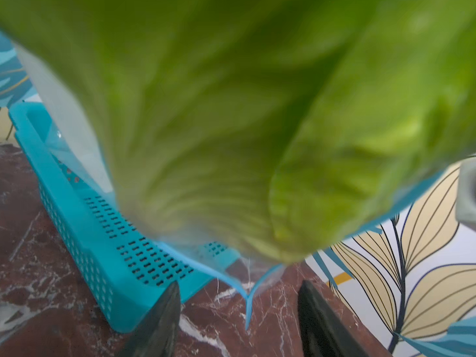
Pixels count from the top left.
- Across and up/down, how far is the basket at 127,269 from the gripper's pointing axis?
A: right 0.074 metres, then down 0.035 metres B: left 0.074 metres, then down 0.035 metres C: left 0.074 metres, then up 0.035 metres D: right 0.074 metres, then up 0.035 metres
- B
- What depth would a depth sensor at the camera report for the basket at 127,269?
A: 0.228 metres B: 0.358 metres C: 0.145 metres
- C
